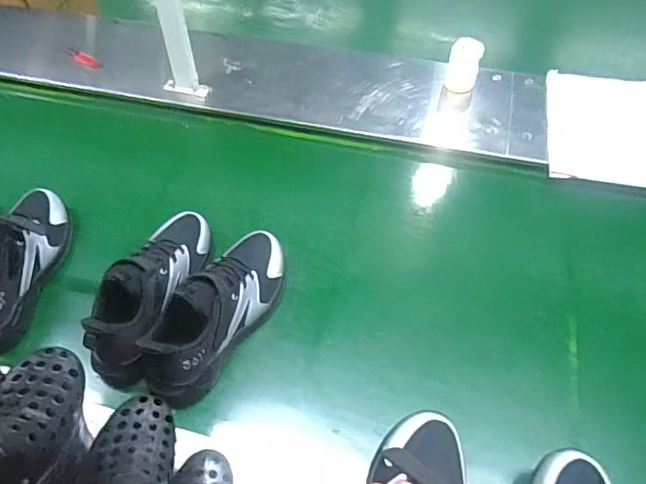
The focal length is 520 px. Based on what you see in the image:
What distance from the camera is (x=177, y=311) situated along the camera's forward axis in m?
0.621

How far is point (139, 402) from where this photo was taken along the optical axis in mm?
495

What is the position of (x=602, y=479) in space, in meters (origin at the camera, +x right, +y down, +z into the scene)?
(0.282, 0.240, 0.539)

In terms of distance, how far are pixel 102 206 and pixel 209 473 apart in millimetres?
533

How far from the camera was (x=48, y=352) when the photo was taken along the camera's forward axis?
0.466 meters

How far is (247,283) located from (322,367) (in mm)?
150

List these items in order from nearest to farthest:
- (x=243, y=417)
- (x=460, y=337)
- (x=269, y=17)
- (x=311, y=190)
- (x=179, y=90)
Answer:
(x=243, y=417), (x=460, y=337), (x=311, y=190), (x=179, y=90), (x=269, y=17)

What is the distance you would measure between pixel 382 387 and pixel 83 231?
1.770ft

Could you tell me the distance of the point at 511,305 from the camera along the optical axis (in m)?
0.760

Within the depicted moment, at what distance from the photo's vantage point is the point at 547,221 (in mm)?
824

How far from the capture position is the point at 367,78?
98.9 cm

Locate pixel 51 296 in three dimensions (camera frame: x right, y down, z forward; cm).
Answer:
(-41.7, 8.4, 77.1)

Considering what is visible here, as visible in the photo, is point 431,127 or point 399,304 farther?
point 431,127

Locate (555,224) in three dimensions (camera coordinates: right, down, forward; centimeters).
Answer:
(36.0, -2.7, 82.5)

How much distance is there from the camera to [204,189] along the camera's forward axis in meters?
0.881

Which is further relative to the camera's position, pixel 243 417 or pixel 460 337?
pixel 460 337

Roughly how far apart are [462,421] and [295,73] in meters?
0.700

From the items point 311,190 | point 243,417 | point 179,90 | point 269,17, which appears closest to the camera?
point 243,417

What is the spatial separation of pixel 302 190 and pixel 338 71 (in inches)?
11.59

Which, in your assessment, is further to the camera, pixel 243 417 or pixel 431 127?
pixel 431 127

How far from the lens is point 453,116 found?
92.9 centimetres

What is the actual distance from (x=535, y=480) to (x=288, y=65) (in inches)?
32.41

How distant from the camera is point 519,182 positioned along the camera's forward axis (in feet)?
2.783
